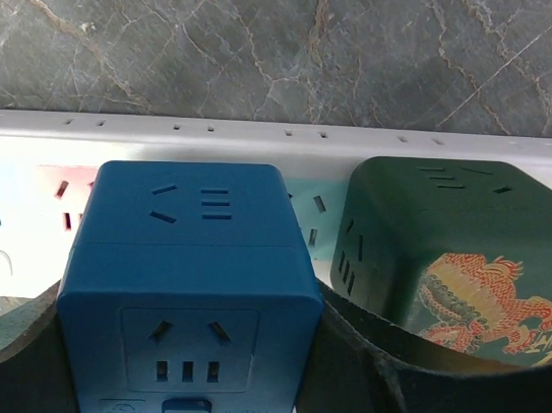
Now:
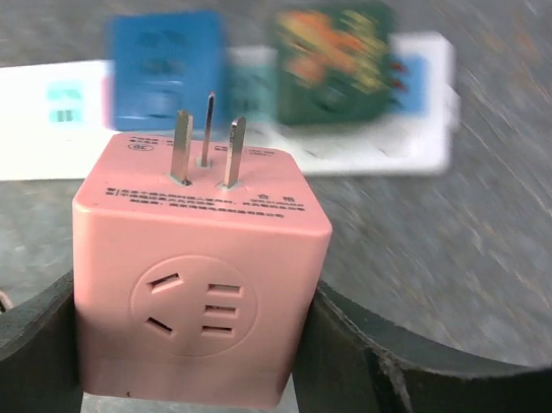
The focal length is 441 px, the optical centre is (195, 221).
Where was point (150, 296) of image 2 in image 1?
moved
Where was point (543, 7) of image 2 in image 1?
out of view
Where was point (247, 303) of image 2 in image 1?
moved
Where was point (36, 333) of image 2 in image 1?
on the gripper
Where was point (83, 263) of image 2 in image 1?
moved
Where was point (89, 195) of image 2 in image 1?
moved
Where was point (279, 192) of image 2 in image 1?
moved
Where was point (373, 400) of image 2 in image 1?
on the gripper
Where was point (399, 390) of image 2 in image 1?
on the gripper
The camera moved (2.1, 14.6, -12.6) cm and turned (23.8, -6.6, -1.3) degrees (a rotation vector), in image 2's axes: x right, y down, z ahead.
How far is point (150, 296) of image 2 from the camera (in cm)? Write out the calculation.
Match in image 1: it moved, so can't triangulate
Depth ≈ 10.7 cm
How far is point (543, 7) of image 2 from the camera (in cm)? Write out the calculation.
Match in image 1: out of view, so can't triangulate
Depth ≈ 26.5 cm
